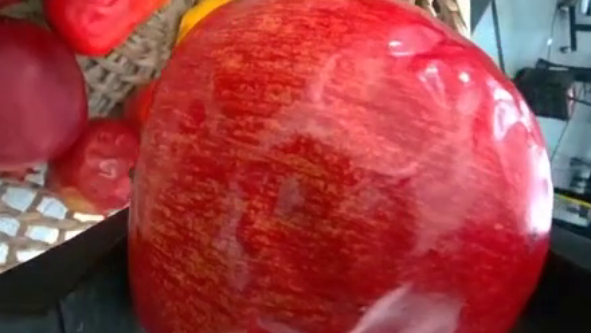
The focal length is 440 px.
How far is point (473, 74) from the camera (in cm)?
6.7
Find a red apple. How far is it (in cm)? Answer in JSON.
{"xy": [340, 175], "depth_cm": 6.0}
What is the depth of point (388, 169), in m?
0.061
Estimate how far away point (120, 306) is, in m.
0.076
